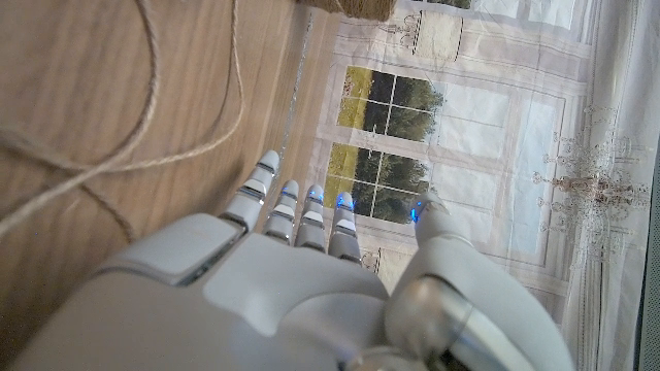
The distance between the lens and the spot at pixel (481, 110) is fifty-seven centimetres.
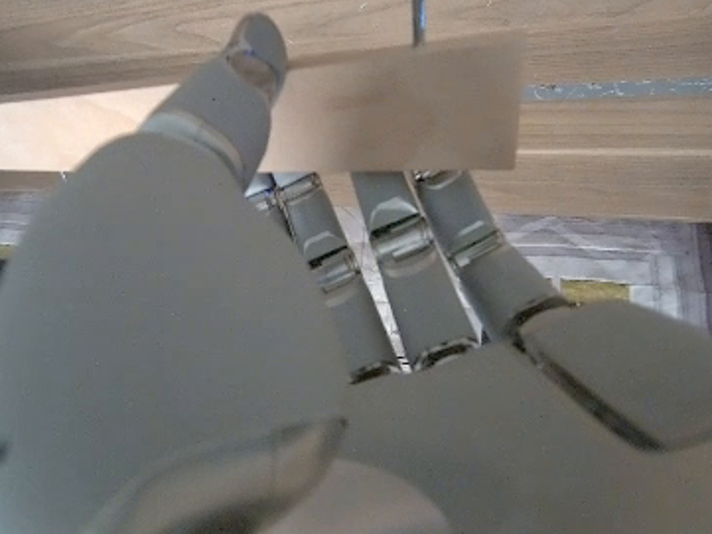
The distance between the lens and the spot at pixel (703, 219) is sixty centimetres.
